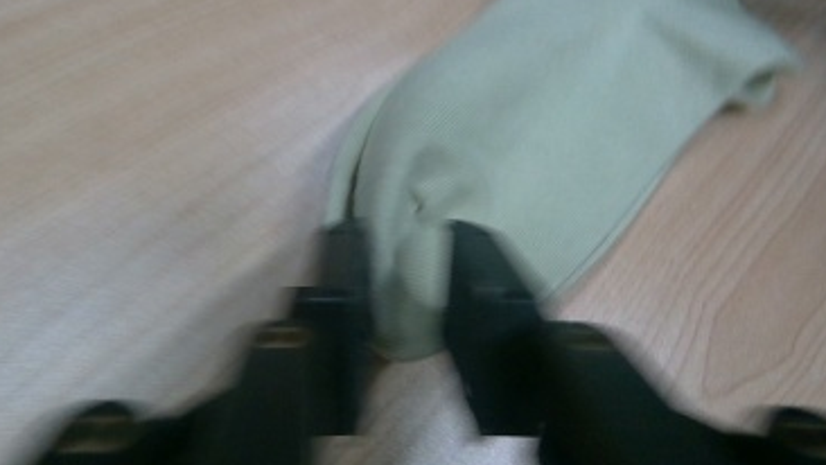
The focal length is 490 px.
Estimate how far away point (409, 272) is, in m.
0.096
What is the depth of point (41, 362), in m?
0.110
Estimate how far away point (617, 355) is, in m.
0.068
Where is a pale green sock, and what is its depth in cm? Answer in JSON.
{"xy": [520, 138], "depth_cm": 13.3}
